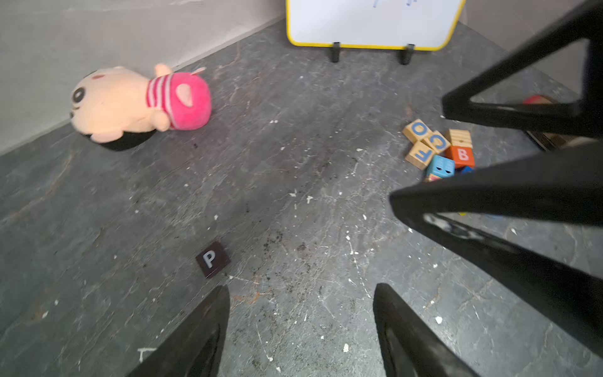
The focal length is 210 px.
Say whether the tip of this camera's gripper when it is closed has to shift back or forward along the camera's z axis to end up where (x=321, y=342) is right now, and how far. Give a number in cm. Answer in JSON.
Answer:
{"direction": "forward", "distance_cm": 14.2}

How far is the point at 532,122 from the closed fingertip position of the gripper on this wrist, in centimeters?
15.8

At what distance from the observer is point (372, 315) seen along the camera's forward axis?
0.247 meters

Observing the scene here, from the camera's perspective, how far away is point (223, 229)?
0.945 feet

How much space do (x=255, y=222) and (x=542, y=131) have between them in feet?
0.909

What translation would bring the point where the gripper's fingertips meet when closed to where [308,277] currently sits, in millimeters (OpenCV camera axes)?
(8, 64, 168)

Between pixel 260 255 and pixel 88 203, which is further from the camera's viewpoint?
pixel 88 203

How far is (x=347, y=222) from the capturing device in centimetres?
29.0

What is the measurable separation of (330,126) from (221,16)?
31.5cm

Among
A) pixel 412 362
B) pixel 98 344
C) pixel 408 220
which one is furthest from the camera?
pixel 98 344

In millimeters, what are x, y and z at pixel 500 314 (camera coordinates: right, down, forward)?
(233, 148, 246)

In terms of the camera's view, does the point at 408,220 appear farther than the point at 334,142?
No

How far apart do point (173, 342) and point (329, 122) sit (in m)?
0.336

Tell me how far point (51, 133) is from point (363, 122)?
20.67 inches

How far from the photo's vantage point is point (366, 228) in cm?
28.7

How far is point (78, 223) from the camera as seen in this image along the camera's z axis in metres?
0.293

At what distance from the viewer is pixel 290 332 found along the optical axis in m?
0.241

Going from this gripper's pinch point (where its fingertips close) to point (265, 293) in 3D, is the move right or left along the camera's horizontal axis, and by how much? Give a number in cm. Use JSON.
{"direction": "left", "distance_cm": 4.4}

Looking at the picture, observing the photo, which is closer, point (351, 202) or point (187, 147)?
point (351, 202)

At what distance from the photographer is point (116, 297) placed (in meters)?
0.256

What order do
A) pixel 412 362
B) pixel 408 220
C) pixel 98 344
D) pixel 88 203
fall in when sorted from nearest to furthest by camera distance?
pixel 412 362 → pixel 408 220 → pixel 98 344 → pixel 88 203

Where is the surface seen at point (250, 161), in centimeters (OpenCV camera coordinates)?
(-8.0, -2.8, 32.9)

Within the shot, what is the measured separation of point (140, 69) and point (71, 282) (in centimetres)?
34.4

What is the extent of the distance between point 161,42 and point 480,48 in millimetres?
627

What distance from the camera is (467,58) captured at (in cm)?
41.6

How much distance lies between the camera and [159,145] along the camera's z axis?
1.120ft

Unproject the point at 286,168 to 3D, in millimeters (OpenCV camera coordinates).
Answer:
(-22, -16, 324)
